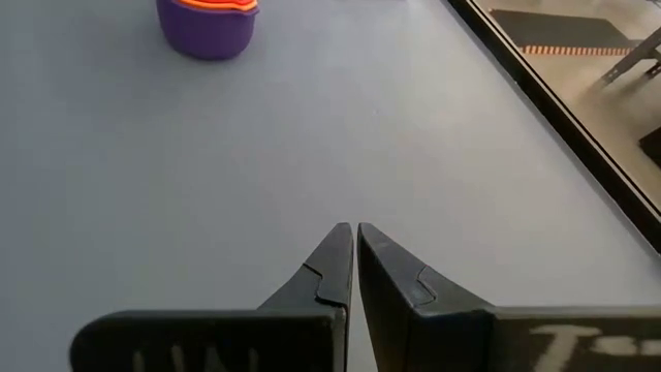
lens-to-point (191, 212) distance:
9.1 in
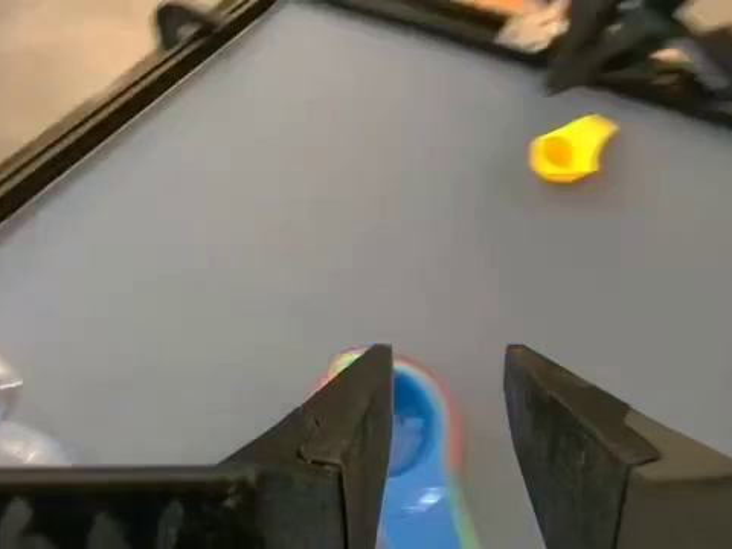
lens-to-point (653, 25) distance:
12.5 in
